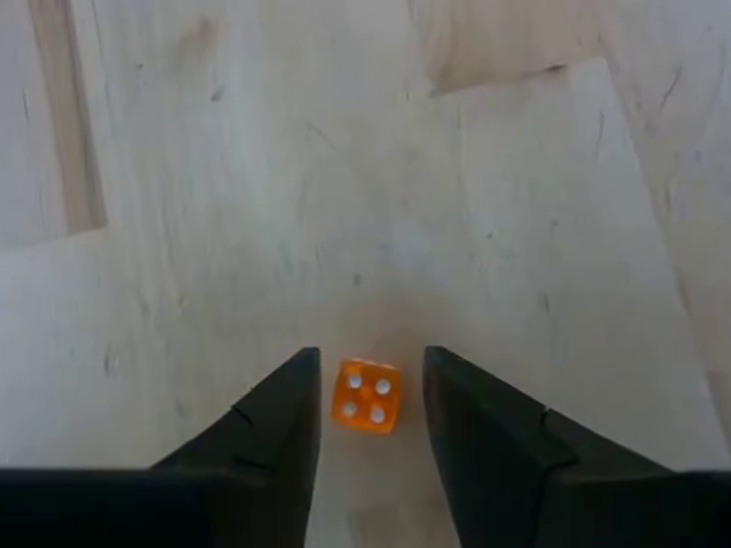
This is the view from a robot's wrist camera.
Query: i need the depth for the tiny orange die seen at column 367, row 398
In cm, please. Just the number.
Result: 11.1
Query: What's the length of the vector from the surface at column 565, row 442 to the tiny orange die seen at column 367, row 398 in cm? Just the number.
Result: 5.2
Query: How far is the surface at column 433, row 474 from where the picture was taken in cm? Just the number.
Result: 11.4
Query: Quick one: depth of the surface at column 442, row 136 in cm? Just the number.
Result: 12.4
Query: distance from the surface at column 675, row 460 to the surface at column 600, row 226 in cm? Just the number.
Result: 5.5
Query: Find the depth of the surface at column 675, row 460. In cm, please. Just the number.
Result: 11.5
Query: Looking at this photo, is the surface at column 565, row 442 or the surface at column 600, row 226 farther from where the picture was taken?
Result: surface at column 600, row 226
